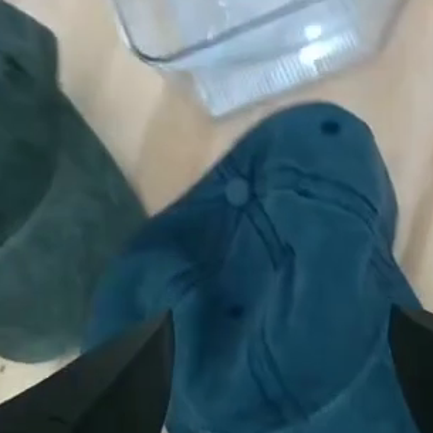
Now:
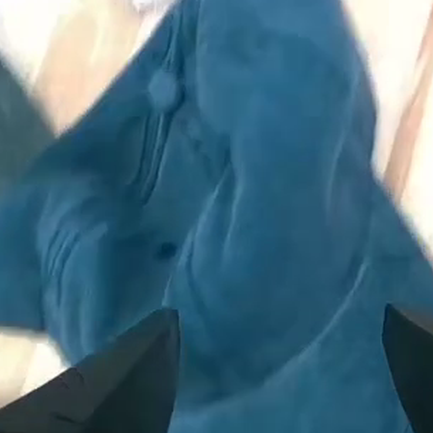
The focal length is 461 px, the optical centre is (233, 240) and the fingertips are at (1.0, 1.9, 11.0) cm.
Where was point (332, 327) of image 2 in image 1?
[361, 378]
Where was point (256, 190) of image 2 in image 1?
[311, 283]
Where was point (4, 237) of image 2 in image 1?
[116, 296]
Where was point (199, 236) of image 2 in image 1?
[270, 312]
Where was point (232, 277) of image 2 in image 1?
[293, 342]
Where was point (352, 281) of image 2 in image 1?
[377, 345]
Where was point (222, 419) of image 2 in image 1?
out of view
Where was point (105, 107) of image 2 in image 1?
[190, 200]
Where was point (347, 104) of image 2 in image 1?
[375, 220]
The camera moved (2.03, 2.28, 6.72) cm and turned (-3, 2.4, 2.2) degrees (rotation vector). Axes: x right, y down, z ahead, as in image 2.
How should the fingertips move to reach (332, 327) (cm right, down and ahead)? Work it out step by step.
In image 1: (361, 378)
Lens distortion: small, but the shift is too small to rely on once the turn is undone
Depth by eye ≈ 15.6 cm
Right of the camera = (x - centre x) × depth / focal length = (332 - 233) × 15.6 / 461 = 3.4 cm
Down from the camera = (y - centre y) × depth / focal length = (327 - 240) × 15.6 / 461 = 2.9 cm
Offset = (right, down, depth) - fingertips = (3.4, 2.9, 15.6) - (1.0, 1.9, 11.0) = (2.4, 1.0, 4.6) cm
Would closing now pinch that exact spot? no
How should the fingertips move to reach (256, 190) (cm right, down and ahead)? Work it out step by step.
In image 1: (311, 283)
Lens distortion: small
Without the rotation = (311, 283) rotated by (3, -2.4, -2.2) degrees = (292, 256)
Parallax in y = 256 - 190 = 66 px
Pixels from centre = 256 - 240 = 16 px
Depth = (focal length × move down - pixels from centre × move ahead) / parallax = (461 × 2.28 - 16 × 6.72) / 66 = (1051.08 - 107.52) / 66 = 943.56 / 66 = 14.3 cm
Right of the camera = (x - centre x) × depth / focal length = (256 - 233) × 14.3 / 461 = 0.7 cm
Down from the camera = (y - centre y) × depth / focal length = (190 - 240) × 14.3 / 461 = -1.6 cm
Offset = (right, down, depth) - fingertips = (0.7, -1.6, 14.3) - (1.0, 1.9, 11.0) = (-0.3, -3.5, 3.3) cm
Would closing now pinch that exact spot? no
